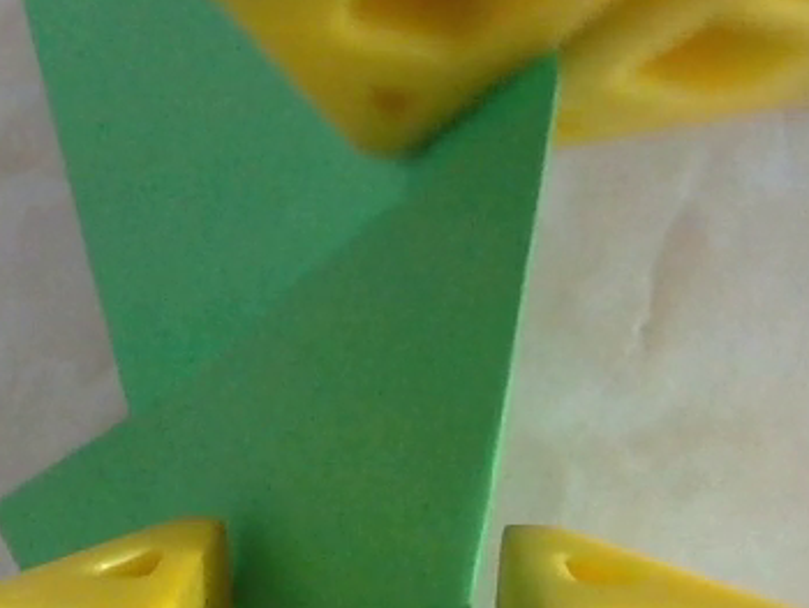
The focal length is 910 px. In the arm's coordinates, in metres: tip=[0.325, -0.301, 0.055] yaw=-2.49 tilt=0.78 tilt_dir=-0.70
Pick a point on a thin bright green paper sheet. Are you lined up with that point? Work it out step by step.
Thin bright green paper sheet: at (338, 380)
Where the gripper would land if it went straight down: (364, 568)
Gap right in the image ≈ -0.002 m
Gap up in the image ≈ 0.019 m
Image right, in the arm's axes = (cos(yaw), sin(yaw)) = (cos(-2.49), sin(-2.49)) = (-0.795, -0.606)
Image up, in the arm's axes = (-sin(yaw), cos(yaw)) = (0.606, -0.795)
Move = gap right · image right + gap up · image up = -0.002 · (-0.795, -0.606) + 0.019 · (0.606, -0.795) = (0.013, -0.014) m
Target = tip + move = (0.325, -0.301) + (0.013, -0.014) = (0.338, -0.315) m
Length of the move = √(0.013² + (-0.014)²) = 0.019 m
Lined up (within 0.02 m)? 0.019 < 0.02, so yes
